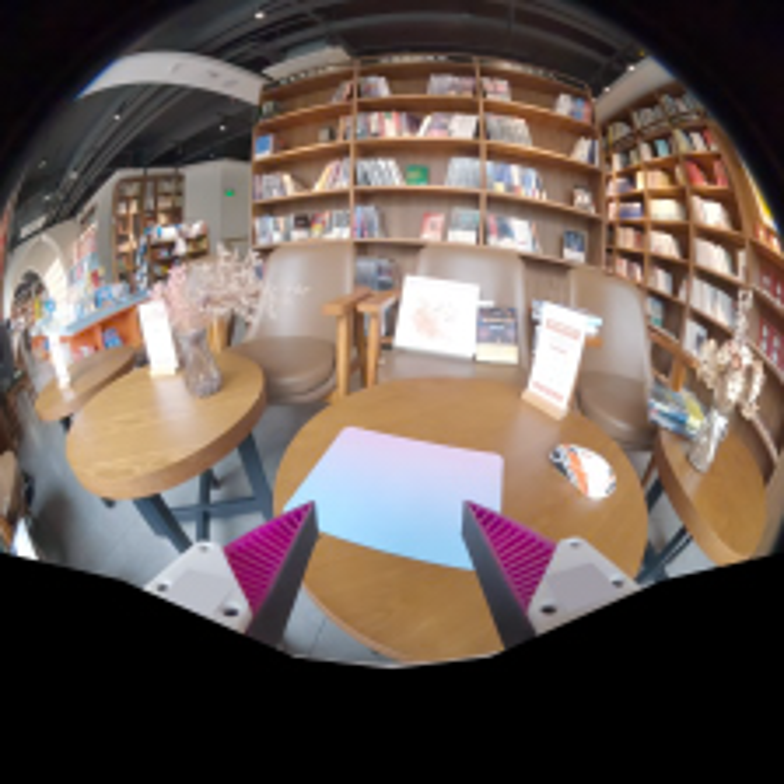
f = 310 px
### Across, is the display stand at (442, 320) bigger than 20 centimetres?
yes

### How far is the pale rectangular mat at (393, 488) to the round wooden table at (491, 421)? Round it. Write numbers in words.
twenty-four centimetres

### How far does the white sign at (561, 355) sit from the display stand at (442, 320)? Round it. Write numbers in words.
sixty-one centimetres

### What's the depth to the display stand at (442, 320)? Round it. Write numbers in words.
one hundred nine centimetres

